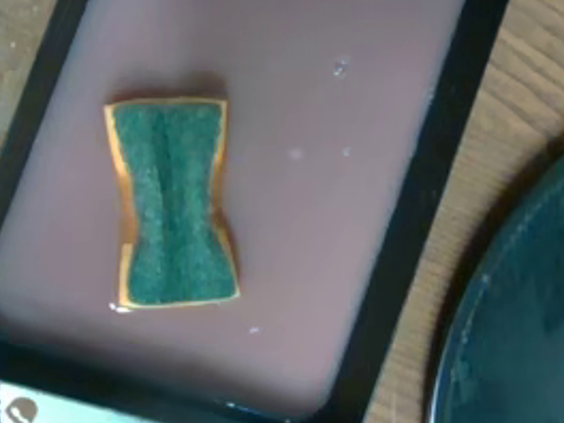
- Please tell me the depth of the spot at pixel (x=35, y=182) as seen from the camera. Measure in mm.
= 314
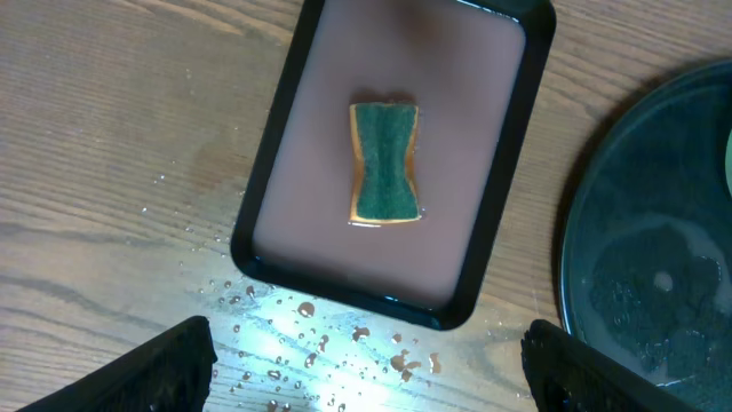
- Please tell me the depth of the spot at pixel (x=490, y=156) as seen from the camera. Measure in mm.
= 317
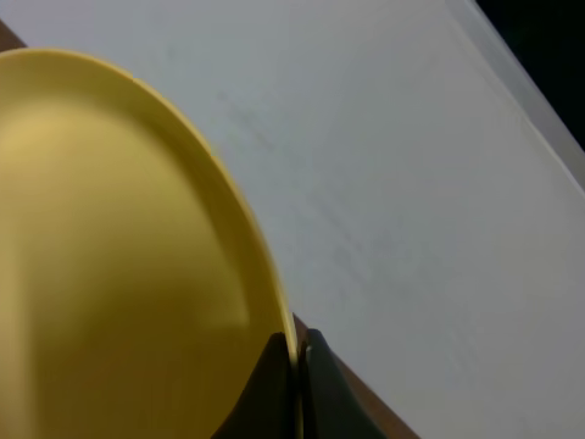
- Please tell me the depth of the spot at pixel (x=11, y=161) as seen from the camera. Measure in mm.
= 135
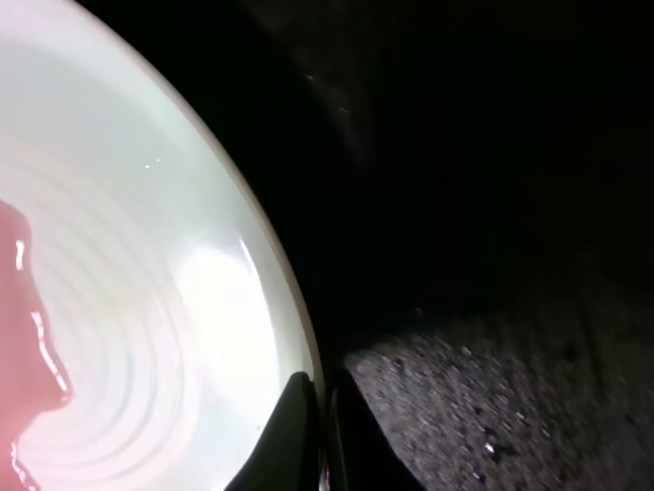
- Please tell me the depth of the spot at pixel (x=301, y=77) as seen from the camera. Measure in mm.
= 89
